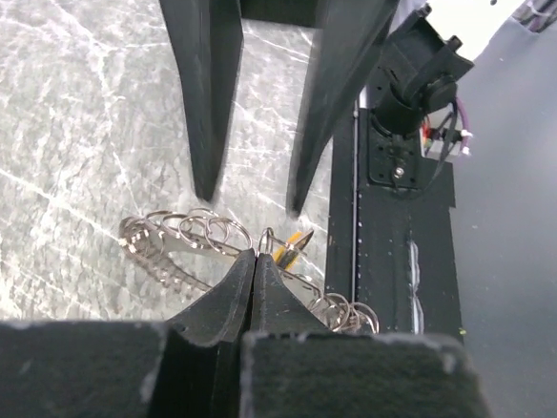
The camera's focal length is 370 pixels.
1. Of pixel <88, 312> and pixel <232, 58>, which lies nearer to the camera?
Pixel <232, 58>, by the look of it.
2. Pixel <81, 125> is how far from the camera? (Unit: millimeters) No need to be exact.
Estimated at 455 mm.
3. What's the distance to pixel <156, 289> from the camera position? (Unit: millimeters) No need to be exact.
I'd estimate 384 mm.
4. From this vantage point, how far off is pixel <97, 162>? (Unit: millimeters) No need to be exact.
I'd estimate 436 mm.
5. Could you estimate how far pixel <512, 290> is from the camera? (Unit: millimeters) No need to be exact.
Roughly 427 mm.
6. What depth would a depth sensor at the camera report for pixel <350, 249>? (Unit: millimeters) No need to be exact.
Roughly 430 mm.
